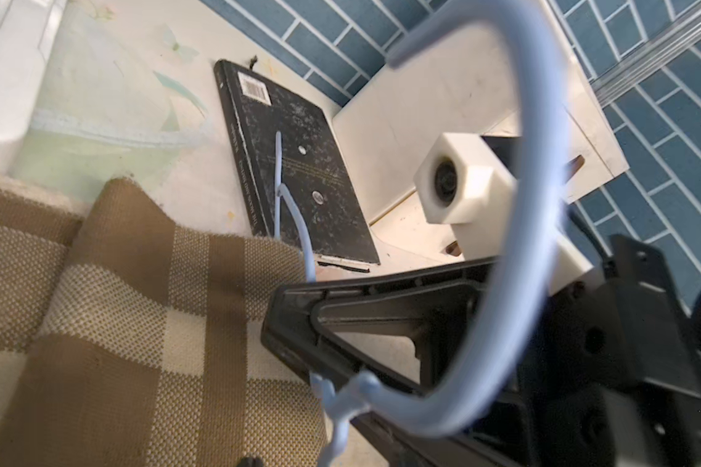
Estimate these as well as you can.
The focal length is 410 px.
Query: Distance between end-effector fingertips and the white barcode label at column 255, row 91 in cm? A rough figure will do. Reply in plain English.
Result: Distance from the fingertips to the white barcode label at column 255, row 91: 38 cm.
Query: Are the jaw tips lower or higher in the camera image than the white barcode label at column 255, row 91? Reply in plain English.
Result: In the camera image, the jaw tips appear lower than the white barcode label at column 255, row 91.
